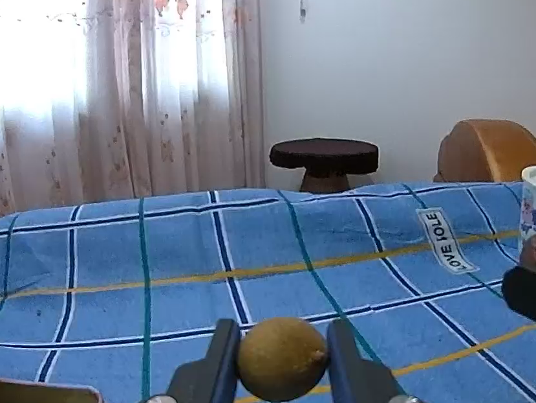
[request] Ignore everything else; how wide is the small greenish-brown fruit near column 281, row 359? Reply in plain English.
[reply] From the image, the width of the small greenish-brown fruit near column 281, row 359 is estimated at 1.0 in.
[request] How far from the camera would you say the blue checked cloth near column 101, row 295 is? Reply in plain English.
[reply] The z-distance from the camera to the blue checked cloth near column 101, row 295 is 13.2 in.
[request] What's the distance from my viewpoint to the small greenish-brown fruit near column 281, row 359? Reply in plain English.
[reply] The small greenish-brown fruit near column 281, row 359 lies at roughly 4.0 in from the camera.
